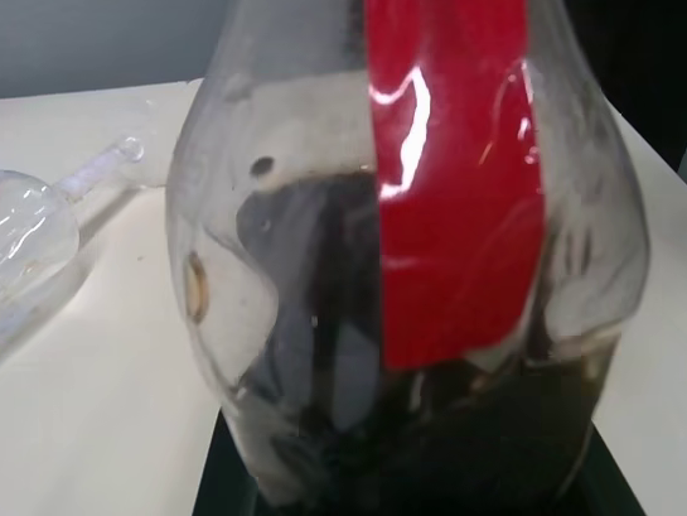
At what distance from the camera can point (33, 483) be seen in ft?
0.563

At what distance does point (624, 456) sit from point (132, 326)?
0.680ft

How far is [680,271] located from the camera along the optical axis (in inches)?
8.89

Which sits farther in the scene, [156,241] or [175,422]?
[156,241]

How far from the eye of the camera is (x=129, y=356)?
0.218m

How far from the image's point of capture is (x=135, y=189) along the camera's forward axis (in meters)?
0.342

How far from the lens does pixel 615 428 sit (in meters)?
0.168

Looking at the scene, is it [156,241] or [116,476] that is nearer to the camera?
[116,476]

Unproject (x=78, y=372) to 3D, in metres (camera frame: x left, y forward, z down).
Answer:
(0.115, 0.213, 0.050)

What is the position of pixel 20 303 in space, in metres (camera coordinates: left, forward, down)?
(0.152, 0.231, 0.021)

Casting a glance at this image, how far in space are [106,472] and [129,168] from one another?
0.712ft

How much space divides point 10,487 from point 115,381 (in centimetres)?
5.0

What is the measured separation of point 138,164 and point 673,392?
12.55 inches

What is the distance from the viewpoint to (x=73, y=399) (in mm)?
201

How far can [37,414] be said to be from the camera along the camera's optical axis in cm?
19.6

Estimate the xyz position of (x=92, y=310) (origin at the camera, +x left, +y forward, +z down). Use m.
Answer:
(0.125, 0.245, 0.026)

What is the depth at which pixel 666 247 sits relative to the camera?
239 mm

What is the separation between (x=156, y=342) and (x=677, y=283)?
235 millimetres

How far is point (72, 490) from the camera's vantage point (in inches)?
6.63

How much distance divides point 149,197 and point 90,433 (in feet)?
0.602

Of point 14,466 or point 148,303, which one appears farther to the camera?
point 148,303
